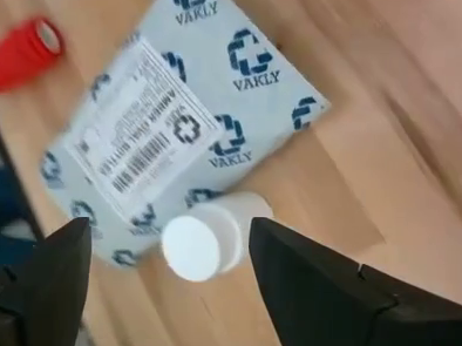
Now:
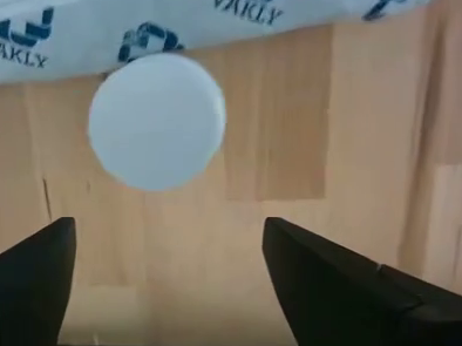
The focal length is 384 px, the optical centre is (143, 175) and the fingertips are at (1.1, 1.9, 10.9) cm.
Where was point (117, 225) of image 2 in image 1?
[254, 315]
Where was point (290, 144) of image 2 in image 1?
[334, 212]
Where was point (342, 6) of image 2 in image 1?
[277, 133]
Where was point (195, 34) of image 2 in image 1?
[217, 183]
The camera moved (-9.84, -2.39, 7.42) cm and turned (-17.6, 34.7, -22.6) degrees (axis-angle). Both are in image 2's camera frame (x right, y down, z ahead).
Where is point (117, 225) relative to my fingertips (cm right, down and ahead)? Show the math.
In image 1: (254, 315)
Lens distortion: small
Corrected for the turn = (254, 315) rotated by (17.6, -34.7, 22.6) degrees = (-20, 178)
Disparity in x = -20 - 117 = -137 px
Pixels from centre = -20 - 143 = -163 px
Depth = (focal length * move right - pixels from centre * move ahead) / disparity = (384 * (-9.84) - (-163) * 7.42) / (-137) = (-3778.56 - (-1209.46)) / (-137) = -2569.1 / (-137) = 18.8 cm
Right of the camera = (x - centre x) * depth / focal length = (117 - 143) * 18.8 / 384 = -1.3 cm
Down from the camera = (y - centre y) * depth / focal length = (225 - 175) * 18.8 / 384 = 2.4 cm
Offset = (right, down, depth) - fingertips = (-1.3, 2.4, 18.8) - (1.1, 1.9, 10.9) = (-2.4, 0.5, 7.9) cm
Between the fingers? no
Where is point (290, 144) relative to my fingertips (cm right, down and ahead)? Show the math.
In image 1: (334, 212)
Lens distortion: small
Corrected for the turn = (334, 212) rotated by (17.6, -34.7, 22.6) degrees = (88, 115)
Disparity in x = 88 - 290 = -202 px
Pixels from centre = 88 - 143 = -55 px
Depth = (focal length * move right - pixels from centre * move ahead) / disparity = (384 * (-9.84) - (-55) * 7.42) / (-202) = (-3778.56 - (-408.1)) / (-202) = -3370.46 / (-202) = 16.7 cm
Right of the camera = (x - centre x) * depth / focal length = (290 - 143) * 16.7 / 384 = 6.4 cm
Down from the camera = (y - centre y) * depth / focal length = (144 - 175) * 16.7 / 384 = -1.3 cm
Offset = (right, down, depth) - fingertips = (6.4, -1.3, 16.7) - (1.1, 1.9, 10.9) = (5.3, -3.2, 5.8) cm
Between the fingers? no
